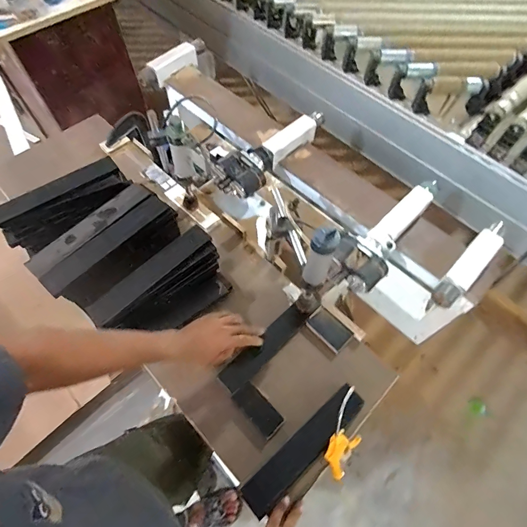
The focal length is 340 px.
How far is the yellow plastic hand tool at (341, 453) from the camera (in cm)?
66.1
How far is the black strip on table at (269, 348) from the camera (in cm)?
78.4
